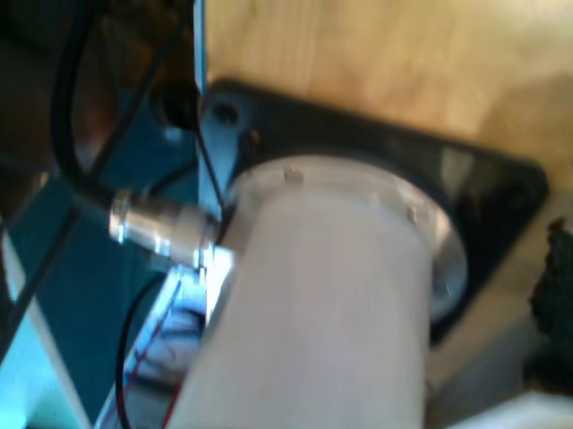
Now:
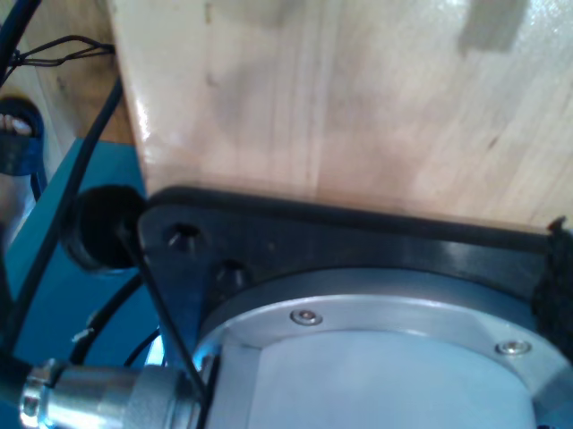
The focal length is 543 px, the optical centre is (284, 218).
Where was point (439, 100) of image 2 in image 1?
[378, 38]
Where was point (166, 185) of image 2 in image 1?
[218, 78]
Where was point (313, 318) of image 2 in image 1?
[296, 173]
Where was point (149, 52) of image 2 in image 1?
out of view
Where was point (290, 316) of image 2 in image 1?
[282, 171]
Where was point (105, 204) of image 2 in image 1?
[179, 89]
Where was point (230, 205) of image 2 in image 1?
[255, 94]
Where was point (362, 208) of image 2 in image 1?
[334, 106]
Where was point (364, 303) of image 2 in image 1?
[326, 163]
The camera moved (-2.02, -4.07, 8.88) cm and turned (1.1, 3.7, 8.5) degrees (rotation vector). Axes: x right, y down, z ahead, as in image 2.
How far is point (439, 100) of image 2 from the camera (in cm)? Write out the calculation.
Match in image 1: (378, 38)
Lens distortion: small
Without the rotation = (378, 38) rotated by (-1.1, -3.7, -8.5) degrees = (315, 42)
Shift in x = 315 - 439 = -124 px
Pixels from centre = 315 - 284 = 31 px
Depth = (focal length × move right - pixels from centre × move ahead) / shift = (543 × (-2.02) - 31 × 8.88) / (-124) = (-1096.86 - 275.28) / (-124) = -1372.14 / (-124) = 11.1 cm
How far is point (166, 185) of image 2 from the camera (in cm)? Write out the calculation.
Match in image 1: (218, 78)
Lens distortion: small
Without the rotation = (218, 78) rotated by (-1.1, -3.7, -8.5) degrees = (163, 101)
Shift in y = 101 - 185 = -84 px
Pixels from centre = 101 - 218 = -117 px
Depth = (focal length × move down - pixels from centre × move ahead) / shift = (543 × (-4.07) - (-117) × 8.88) / (-84) = (-2210.01 - (-1038.96)) / (-84) = -1171.05 / (-84) = 13.9 cm
